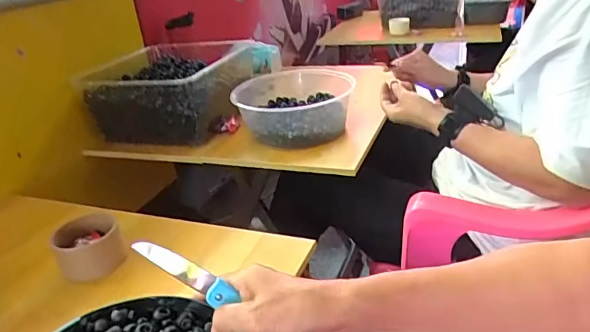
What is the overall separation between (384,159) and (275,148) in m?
0.202

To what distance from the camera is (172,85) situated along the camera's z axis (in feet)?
2.891

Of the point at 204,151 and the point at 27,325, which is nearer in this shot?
the point at 27,325

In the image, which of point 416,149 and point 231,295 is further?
point 416,149

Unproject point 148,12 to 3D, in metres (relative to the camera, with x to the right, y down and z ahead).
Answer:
(-0.361, -0.378, 1.147)

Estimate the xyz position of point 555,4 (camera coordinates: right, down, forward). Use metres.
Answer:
(0.347, -0.215, 0.622)

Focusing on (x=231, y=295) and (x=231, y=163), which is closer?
(x=231, y=295)

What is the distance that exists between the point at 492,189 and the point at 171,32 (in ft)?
2.848

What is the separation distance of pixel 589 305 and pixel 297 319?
21.2 centimetres

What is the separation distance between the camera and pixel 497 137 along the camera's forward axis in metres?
0.692

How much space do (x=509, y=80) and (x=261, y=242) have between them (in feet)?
1.466

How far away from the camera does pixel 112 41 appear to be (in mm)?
1171

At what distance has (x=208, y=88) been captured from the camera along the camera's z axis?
3.120 feet

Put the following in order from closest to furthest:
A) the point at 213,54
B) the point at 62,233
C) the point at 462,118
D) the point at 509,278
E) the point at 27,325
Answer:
the point at 509,278, the point at 27,325, the point at 62,233, the point at 462,118, the point at 213,54

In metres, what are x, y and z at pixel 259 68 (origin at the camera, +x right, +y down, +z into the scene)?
(-0.096, -0.266, 1.273)

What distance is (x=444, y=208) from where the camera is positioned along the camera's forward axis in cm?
69.6

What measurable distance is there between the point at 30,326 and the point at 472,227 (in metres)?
0.589

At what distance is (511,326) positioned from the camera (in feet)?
1.168

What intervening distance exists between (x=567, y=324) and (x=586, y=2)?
0.437 meters

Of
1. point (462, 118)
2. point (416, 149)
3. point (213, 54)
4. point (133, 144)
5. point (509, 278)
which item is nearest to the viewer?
point (509, 278)

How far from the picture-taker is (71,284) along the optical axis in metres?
0.571

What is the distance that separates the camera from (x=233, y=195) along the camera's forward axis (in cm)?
149.8

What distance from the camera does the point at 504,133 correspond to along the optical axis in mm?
705
